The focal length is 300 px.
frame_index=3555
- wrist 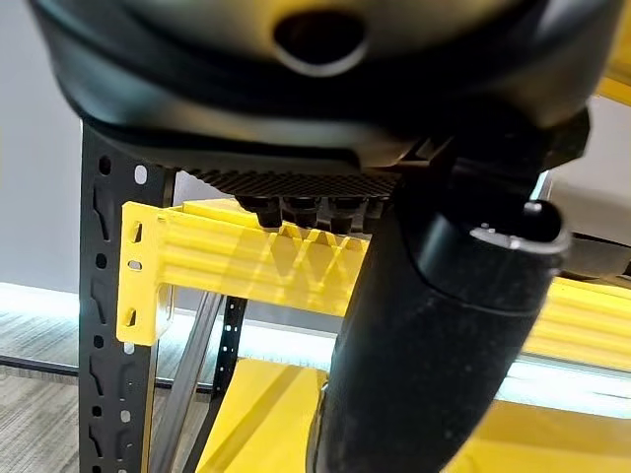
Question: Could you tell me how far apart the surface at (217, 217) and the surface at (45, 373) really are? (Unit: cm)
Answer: ~84.7 centimetres.

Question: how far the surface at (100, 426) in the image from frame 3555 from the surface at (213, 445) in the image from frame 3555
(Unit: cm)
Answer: ~33.1 centimetres.

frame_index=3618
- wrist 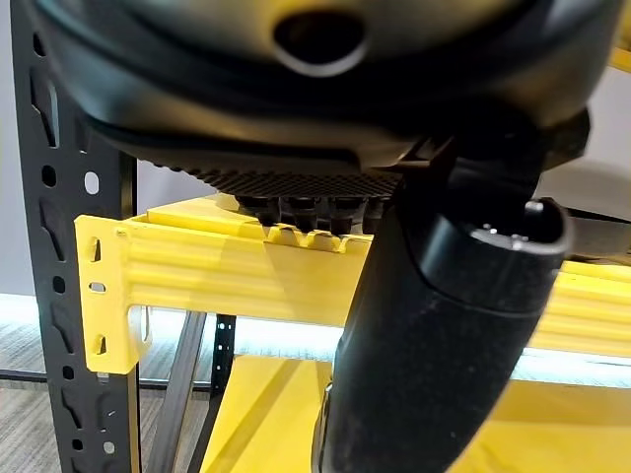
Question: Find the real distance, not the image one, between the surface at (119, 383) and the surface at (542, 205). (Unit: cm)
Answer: ~26.0 centimetres.

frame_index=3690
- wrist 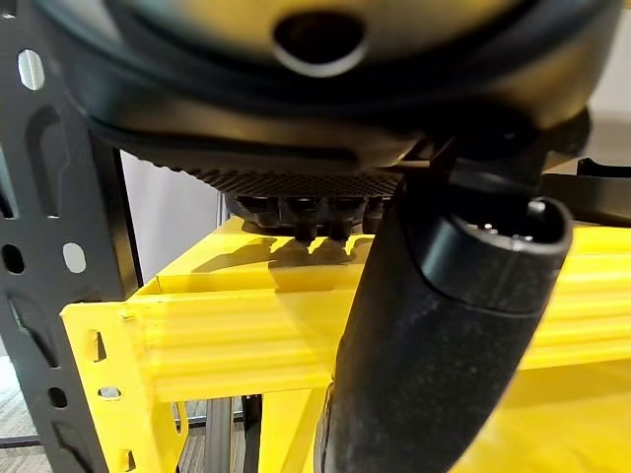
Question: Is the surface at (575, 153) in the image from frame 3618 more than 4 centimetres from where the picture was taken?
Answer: Yep.

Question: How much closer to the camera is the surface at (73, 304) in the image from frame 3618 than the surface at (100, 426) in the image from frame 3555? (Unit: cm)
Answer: 6.3 centimetres.

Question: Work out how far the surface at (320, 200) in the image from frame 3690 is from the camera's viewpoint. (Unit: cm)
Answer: ~9.5 centimetres.

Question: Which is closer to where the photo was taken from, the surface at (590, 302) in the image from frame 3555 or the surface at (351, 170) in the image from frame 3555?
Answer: The surface at (351, 170) in the image from frame 3555.

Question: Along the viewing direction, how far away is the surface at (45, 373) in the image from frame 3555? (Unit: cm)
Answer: ~71.6 centimetres.

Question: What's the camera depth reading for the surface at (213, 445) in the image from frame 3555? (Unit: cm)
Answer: ~51.7 centimetres.

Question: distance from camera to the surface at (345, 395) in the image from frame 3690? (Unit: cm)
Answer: ~8.1 centimetres.

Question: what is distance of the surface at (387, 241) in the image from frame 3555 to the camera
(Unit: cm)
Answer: ~7.2 centimetres.

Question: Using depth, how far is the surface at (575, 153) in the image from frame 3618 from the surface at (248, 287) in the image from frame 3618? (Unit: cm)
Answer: ~16.3 centimetres.

